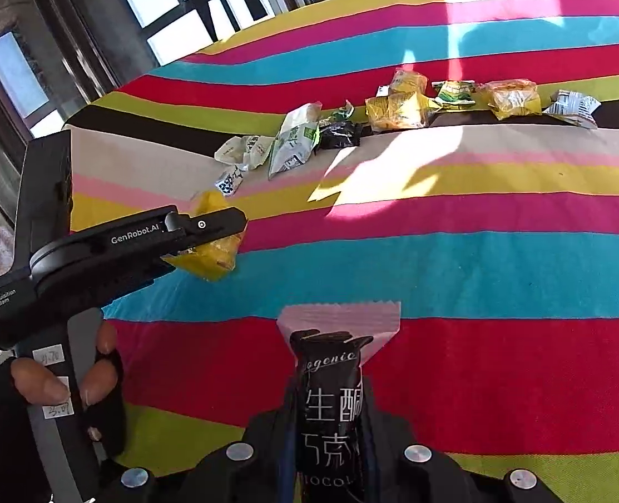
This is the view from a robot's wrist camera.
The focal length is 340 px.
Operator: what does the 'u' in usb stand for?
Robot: universal
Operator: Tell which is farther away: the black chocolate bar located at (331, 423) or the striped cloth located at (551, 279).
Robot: striped cloth
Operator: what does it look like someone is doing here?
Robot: someone seems to be using hand-held grippers to pick up and move small wrapped items.
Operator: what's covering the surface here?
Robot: it's covered with a brightly coloured striped cloth.
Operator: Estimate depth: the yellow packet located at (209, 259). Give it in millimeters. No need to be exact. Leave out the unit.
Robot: 226
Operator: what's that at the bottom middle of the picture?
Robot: it's a dark wrapped snack with a pinkish top edge and chinese writing on it.
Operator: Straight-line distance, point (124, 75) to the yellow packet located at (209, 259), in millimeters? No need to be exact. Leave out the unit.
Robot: 944
